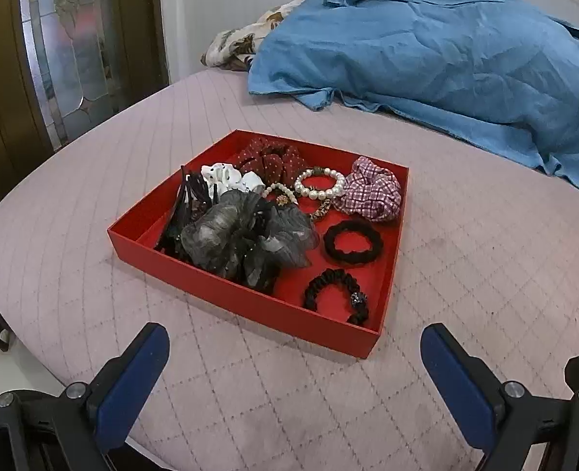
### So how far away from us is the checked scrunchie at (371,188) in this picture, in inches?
about 11.4 in

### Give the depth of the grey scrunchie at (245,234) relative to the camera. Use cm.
about 23.0 cm

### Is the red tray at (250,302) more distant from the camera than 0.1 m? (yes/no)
yes

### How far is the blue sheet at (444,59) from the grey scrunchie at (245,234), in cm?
about 55.5 cm

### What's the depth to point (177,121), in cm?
about 51.9 cm

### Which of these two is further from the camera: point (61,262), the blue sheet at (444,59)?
the blue sheet at (444,59)

